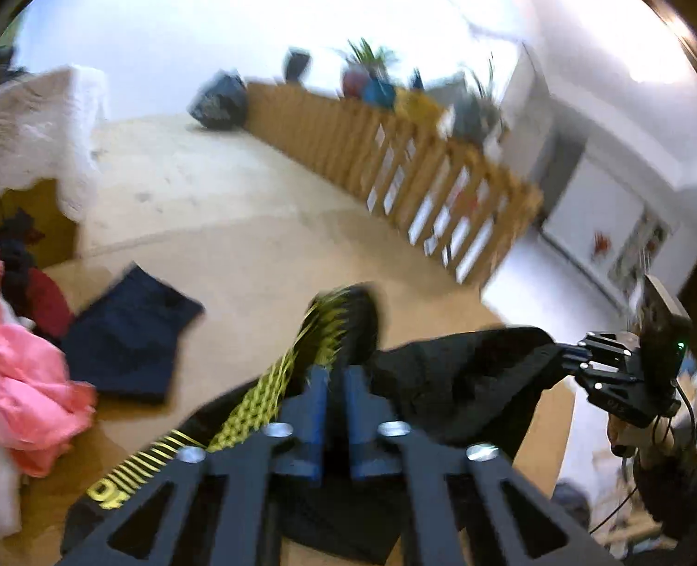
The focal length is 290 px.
Locate the black bag and estimate the distance from the camera (cm). x=219, y=101, 100.3 cm
Point to a wooden slatted railing, then give the depth in cm. x=416, y=179, 65.0 cm
i need the depth for the spot at x=135, y=255
Use cm. Its depth is about 38.8 cm.
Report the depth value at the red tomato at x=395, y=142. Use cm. I don't see a red tomato.
